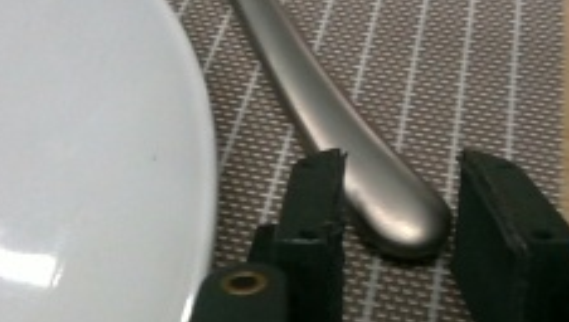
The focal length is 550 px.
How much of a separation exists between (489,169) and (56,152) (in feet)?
0.301

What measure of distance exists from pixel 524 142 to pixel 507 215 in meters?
0.059

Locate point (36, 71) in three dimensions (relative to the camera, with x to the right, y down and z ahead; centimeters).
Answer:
(-5.7, -2.1, 13.6)

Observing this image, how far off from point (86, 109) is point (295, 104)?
0.153ft

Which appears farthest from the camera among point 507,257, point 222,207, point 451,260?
point 222,207

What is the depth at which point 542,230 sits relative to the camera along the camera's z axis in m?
0.068

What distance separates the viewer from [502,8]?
0.146 metres

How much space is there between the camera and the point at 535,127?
0.127 metres

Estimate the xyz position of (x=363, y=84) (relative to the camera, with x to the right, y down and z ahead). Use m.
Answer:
(0.020, -0.019, 0.136)

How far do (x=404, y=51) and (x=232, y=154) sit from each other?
0.052m

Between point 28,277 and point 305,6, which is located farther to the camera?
point 305,6

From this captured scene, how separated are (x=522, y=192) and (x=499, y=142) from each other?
5.0 centimetres

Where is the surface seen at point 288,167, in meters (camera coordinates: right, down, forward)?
(0.001, 0.001, 0.126)

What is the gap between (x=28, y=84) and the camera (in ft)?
0.443

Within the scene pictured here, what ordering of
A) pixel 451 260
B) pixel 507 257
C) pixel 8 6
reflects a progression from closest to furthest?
pixel 507 257 → pixel 451 260 → pixel 8 6

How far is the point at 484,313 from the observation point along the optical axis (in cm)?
7.9

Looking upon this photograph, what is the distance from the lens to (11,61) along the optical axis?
138 millimetres

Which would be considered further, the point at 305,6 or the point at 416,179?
the point at 305,6

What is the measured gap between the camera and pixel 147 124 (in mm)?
120

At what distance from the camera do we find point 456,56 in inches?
5.46

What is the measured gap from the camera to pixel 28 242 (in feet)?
0.383

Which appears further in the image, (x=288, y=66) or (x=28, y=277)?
(x=288, y=66)

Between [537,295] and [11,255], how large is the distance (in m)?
0.099
